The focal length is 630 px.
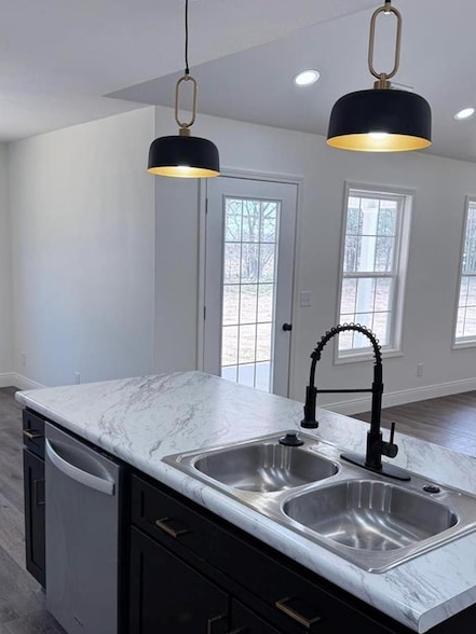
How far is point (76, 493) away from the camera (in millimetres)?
2165

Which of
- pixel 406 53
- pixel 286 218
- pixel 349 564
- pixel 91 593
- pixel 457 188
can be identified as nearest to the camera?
pixel 349 564

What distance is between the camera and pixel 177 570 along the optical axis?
5.68 ft

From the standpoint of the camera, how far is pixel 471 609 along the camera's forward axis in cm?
124

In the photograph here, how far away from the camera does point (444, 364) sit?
677 centimetres

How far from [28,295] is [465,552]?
5.57 metres

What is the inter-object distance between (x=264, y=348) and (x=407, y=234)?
201 centimetres

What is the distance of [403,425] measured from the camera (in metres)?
5.52

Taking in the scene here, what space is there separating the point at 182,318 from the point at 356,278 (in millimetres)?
2027

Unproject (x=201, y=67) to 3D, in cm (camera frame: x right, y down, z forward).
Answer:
(-23, -155, 401)

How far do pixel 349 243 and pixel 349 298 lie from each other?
504 millimetres

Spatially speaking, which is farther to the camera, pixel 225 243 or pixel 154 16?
pixel 225 243

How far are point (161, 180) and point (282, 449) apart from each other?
2826mm

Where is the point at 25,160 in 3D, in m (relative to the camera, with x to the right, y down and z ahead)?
(-2.00, -1.47, 6.06)

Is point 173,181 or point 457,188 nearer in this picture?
point 173,181

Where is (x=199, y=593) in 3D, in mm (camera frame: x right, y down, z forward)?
(-104, 740, 1647)

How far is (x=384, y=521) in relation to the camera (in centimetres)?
166

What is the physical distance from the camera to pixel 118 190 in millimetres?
4723

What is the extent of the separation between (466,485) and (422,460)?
8.1 inches

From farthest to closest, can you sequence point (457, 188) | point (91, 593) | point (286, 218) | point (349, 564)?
point (457, 188), point (286, 218), point (91, 593), point (349, 564)

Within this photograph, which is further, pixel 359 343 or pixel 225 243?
pixel 359 343

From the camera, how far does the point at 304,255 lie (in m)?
5.34

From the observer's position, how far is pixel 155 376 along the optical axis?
9.81ft
